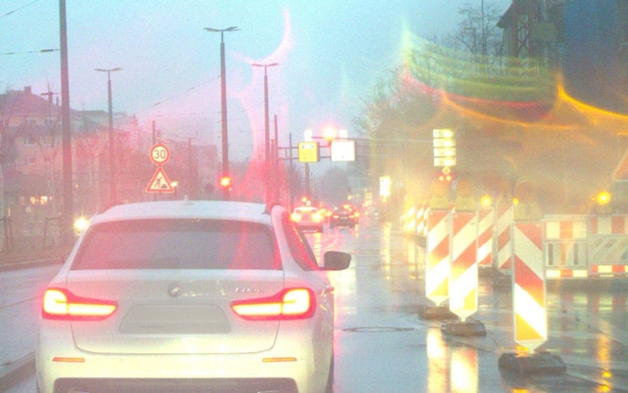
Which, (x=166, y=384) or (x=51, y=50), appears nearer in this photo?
(x=166, y=384)

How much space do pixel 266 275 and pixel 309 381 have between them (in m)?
0.63

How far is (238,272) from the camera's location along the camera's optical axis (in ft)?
36.7

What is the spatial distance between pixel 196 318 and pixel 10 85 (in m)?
5.32

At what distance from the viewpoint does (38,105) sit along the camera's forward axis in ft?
52.6

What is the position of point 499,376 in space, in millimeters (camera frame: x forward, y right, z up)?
(17001, 1575, -1524)

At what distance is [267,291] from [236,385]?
0.55 m

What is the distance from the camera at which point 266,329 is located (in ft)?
36.7

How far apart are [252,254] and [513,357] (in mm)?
6342

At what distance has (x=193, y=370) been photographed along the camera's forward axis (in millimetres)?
11119

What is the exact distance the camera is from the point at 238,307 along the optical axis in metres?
11.1

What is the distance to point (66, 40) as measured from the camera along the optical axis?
16.0 m

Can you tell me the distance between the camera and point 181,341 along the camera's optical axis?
11146mm

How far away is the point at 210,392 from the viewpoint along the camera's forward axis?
36.5 feet

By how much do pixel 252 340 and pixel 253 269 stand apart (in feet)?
1.29

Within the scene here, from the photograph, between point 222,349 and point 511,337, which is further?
point 511,337

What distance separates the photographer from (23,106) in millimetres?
15949

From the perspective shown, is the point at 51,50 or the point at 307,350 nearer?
the point at 307,350

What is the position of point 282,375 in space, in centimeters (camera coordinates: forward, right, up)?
(1110, -17, -99)

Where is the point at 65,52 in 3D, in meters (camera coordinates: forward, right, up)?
(16.05, -1.99, 1.14)

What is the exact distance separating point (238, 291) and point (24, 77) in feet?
17.8
